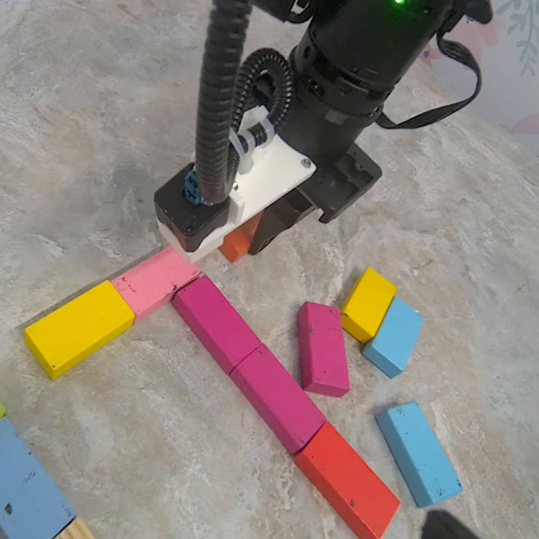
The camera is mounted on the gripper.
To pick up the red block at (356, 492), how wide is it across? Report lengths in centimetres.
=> 3.2 cm.
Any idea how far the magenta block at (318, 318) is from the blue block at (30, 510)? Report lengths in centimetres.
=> 21.5 cm.
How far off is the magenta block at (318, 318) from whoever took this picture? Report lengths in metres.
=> 0.340 m.
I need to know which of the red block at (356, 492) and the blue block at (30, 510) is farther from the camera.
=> The red block.
